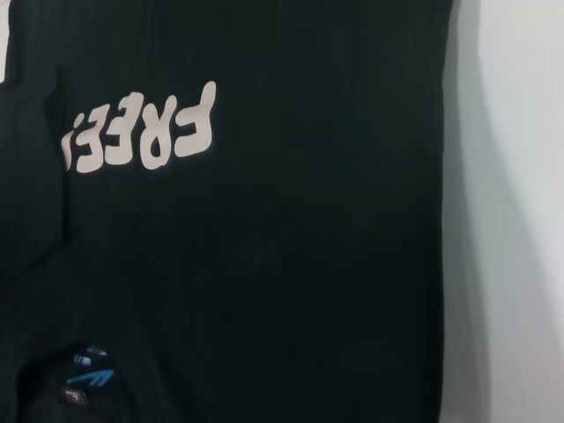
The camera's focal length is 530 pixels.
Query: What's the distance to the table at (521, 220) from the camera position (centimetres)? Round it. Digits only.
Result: 22
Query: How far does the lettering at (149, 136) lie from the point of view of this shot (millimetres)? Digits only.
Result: 369
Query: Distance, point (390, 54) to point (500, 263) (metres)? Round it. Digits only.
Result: 0.11
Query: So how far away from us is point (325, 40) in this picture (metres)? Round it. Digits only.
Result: 0.29
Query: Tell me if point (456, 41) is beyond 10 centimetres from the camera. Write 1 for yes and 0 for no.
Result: 1
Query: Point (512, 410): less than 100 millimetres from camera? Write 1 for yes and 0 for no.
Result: 0
